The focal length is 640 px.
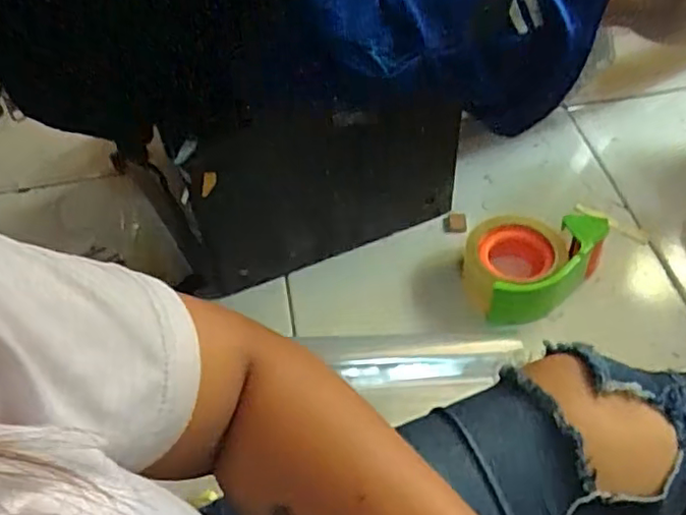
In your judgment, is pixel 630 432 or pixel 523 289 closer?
pixel 630 432

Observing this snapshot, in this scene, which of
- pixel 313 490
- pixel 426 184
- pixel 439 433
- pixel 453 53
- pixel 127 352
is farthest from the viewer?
pixel 426 184

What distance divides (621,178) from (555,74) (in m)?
0.216

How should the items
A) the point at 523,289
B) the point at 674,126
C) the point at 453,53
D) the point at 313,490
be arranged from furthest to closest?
the point at 674,126, the point at 523,289, the point at 453,53, the point at 313,490

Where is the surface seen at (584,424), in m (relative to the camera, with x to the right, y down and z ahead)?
(0.151, 0.104, 0.397)

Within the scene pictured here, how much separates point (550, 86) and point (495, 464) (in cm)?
40.2

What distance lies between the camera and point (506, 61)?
1.891 feet

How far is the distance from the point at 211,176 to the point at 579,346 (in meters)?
0.327

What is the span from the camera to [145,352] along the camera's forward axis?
0.249 m

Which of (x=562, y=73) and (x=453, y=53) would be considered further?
(x=562, y=73)

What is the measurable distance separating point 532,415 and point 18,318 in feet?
1.001

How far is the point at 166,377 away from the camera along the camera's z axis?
255 mm

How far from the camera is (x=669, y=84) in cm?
87.3

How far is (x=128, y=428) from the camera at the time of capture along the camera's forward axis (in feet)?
0.781

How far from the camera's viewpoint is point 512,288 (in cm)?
61.8

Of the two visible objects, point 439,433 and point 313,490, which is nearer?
point 313,490

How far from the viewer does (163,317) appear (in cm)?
26.3

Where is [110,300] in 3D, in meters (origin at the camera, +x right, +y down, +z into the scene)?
(-0.092, 0.017, 0.251)

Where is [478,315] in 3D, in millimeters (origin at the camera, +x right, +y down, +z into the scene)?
(136, 58, 636)

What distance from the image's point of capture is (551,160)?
0.782 meters

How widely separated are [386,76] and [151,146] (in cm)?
21.6

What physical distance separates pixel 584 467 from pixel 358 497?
0.170 m

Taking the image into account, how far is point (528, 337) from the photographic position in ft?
2.059
